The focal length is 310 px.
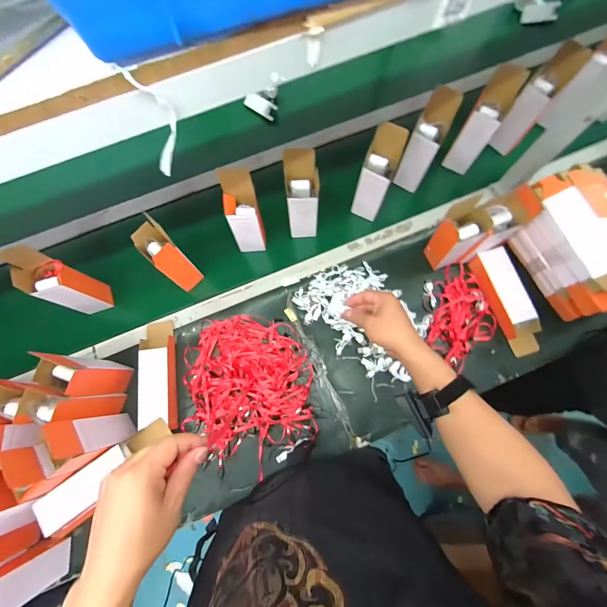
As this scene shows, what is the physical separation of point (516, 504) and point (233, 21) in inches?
20.24

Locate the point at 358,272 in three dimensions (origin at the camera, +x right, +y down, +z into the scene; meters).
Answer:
(0.139, -0.077, 0.785)

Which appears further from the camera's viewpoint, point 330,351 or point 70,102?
point 330,351

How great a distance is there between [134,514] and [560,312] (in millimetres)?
892

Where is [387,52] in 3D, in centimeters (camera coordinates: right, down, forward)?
(32.3, -96.1, 119.2)

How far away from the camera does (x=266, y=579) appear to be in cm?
27.0

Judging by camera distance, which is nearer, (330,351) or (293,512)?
(293,512)

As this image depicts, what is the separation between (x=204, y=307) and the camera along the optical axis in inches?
30.41

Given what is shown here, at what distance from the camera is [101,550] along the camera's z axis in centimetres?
27.6

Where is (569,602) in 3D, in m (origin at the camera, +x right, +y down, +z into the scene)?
(0.184, 0.207, 0.215)

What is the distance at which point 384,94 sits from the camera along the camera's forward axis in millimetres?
1307

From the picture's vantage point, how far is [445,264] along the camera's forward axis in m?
0.781

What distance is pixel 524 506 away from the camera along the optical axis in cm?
31.4

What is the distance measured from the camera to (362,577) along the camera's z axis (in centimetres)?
27.7

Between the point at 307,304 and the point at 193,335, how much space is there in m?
0.289

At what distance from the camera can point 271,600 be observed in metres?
0.252

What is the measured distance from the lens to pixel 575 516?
1.032ft

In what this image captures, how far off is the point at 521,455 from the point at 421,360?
15.4 centimetres

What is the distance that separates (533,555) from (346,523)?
17.1 centimetres

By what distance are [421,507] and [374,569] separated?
4.091 ft

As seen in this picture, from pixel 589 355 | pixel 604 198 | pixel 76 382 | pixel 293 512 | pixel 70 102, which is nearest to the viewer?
pixel 70 102

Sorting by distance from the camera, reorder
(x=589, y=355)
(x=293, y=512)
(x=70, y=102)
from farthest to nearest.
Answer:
(x=589, y=355) > (x=293, y=512) > (x=70, y=102)
